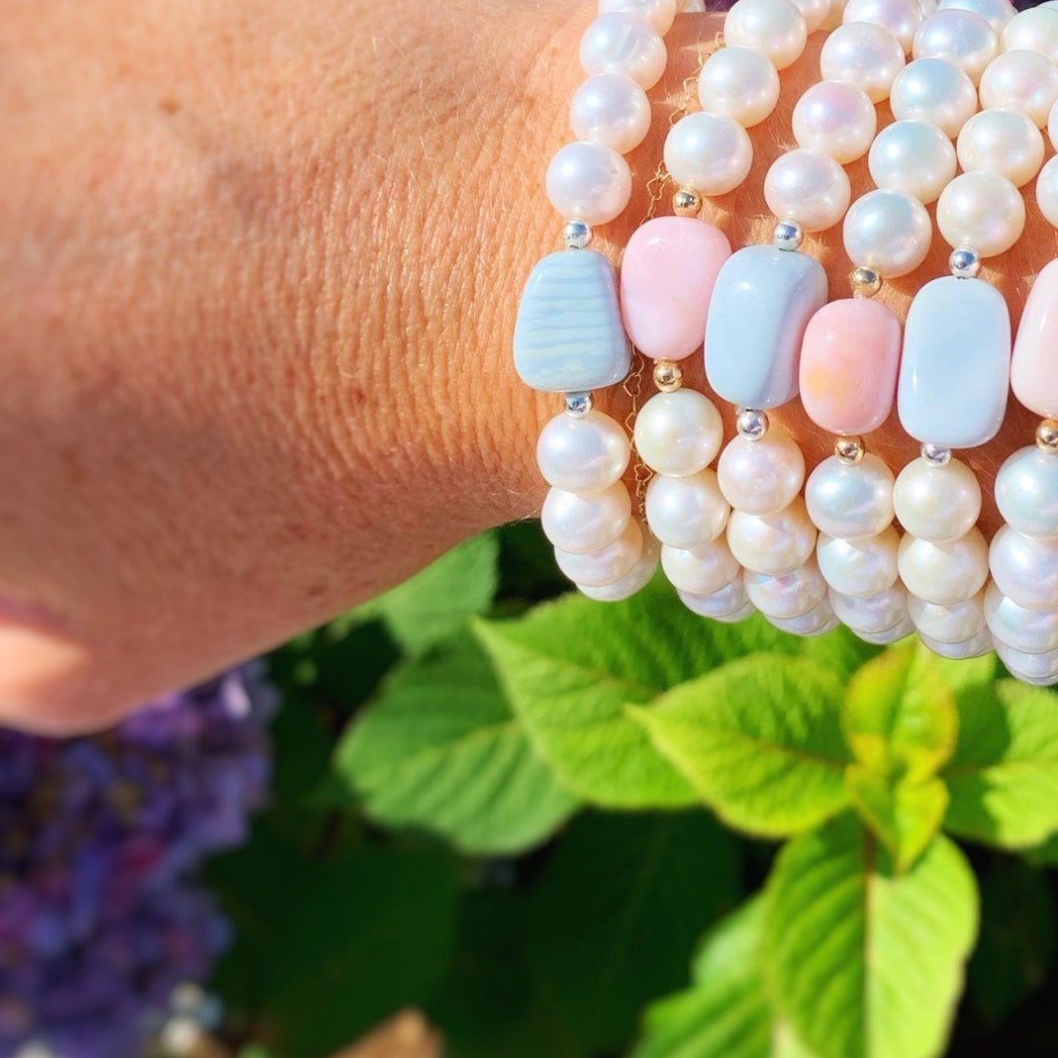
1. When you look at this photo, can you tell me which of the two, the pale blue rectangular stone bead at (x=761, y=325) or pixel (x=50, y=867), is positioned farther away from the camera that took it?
Pixel (x=50, y=867).
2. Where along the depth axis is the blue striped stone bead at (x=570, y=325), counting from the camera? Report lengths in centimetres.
24.7 centimetres.
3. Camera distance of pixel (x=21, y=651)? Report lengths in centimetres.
25.8 centimetres.
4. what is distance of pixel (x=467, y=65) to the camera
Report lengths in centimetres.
27.1 centimetres.
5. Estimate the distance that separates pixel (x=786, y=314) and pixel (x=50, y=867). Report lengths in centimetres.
18.5 centimetres.
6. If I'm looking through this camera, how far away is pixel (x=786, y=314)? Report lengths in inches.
9.6 inches.
